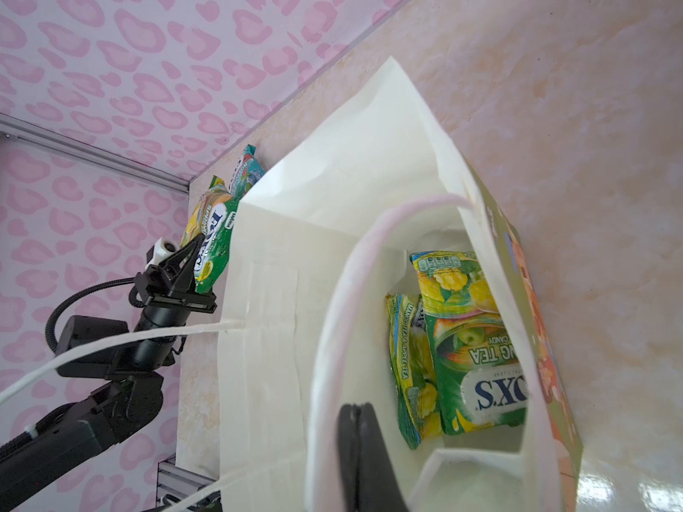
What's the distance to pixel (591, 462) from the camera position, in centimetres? 24.5 cm.
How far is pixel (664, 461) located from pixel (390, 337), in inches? 9.3 in.
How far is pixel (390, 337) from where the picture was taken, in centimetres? 29.0 cm.
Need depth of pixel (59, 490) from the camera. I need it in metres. 0.619 m.
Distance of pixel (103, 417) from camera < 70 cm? Yep.
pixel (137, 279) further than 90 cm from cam Nope.
